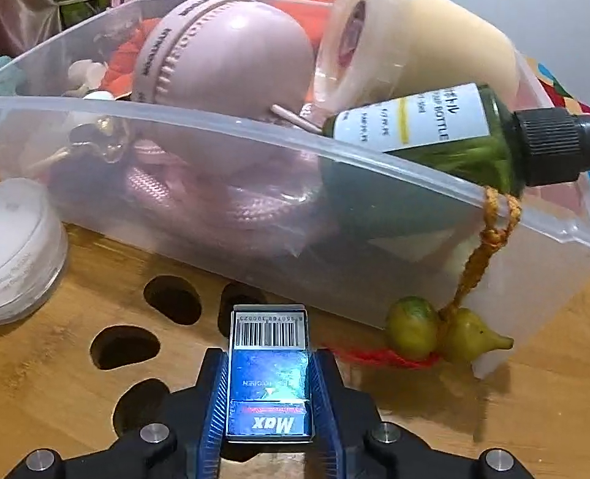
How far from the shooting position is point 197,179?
0.362 ft

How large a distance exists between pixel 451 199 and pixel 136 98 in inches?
3.61

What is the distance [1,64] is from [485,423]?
195.4 centimetres

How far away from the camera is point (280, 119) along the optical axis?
4.36 inches

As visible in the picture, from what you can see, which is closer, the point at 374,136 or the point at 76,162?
the point at 374,136

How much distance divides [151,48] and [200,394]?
98mm

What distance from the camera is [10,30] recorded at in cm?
118.6

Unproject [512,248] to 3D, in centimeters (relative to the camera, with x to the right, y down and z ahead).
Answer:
(5.4, 0.1, 8.2)

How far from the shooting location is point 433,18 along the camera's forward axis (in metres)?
0.104

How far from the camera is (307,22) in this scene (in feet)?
0.664

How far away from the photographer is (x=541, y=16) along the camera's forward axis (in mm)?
1155

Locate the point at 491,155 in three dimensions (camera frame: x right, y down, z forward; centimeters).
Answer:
(4.8, -2.1, 8.2)

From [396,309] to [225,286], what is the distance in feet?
0.230

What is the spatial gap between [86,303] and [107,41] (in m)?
0.177

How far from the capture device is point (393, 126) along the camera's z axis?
94 mm

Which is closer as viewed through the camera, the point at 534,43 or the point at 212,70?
the point at 212,70

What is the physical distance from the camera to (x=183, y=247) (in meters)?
0.144

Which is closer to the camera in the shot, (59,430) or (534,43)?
(59,430)

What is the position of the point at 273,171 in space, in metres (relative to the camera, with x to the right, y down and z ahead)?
(-0.005, -0.018, 0.097)

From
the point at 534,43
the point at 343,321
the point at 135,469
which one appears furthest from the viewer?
the point at 534,43

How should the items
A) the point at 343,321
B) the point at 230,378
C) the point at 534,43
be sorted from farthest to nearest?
1. the point at 534,43
2. the point at 343,321
3. the point at 230,378

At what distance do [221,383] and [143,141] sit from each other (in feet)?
0.245

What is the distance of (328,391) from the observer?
0.310 ft
